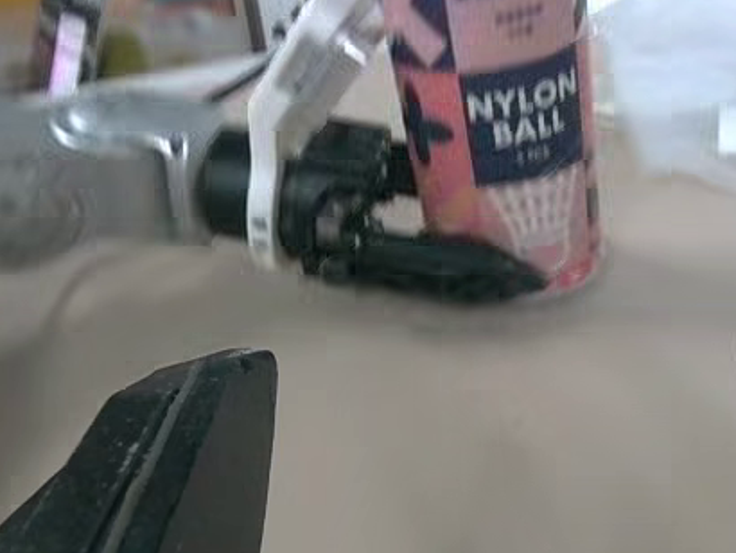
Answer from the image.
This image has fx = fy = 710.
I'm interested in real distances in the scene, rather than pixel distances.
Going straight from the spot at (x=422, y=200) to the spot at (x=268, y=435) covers 184 mm.
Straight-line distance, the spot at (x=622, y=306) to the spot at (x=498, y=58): 103 mm.
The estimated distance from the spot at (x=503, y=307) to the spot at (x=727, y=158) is 176 mm.
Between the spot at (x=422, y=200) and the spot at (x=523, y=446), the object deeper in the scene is the spot at (x=422, y=200).
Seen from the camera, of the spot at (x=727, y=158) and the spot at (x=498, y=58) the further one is the spot at (x=727, y=158).
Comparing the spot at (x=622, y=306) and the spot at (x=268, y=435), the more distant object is the spot at (x=622, y=306).
